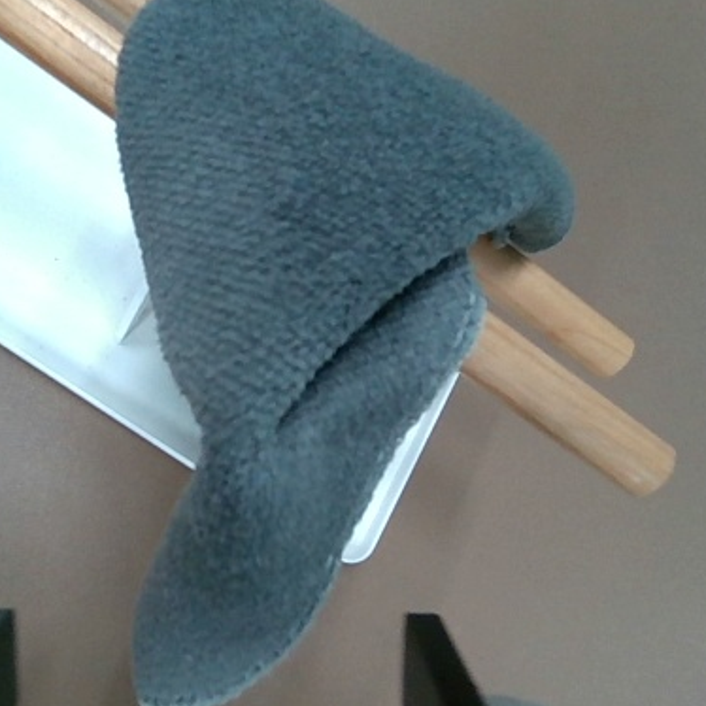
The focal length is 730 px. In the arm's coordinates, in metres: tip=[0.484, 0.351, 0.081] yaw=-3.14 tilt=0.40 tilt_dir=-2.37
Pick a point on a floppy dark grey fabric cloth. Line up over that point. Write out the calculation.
Floppy dark grey fabric cloth: pixel (316, 178)
Going straight down, the gripper lands at: (211, 632)
Offset right in the image ≈ 0.000 m
Offset up in the image ≈ 0.078 m
Image right, in the arm's axes = (cos(yaw), sin(yaw)) = (cos(-3.14), sin(-3.14)) = (-1.000, -0.002)
Image up, in the arm's axes = (-sin(yaw), cos(yaw)) = (0.002, -1.000)
Move = offset right × image right + offset up × image up = 0.000 × (-1.000, -0.002) + 0.078 × (0.002, -1.000) = (0.000, -0.078) m
Target = tip + move = (0.484, 0.351) + (0.000, -0.078) = (0.484, 0.273) m
Distance to move = √(0.000² + (-0.078)²) = 0.078 m
Lined up to begin with (within 0.02 m)? 0.078 ≥ 0.02, so no
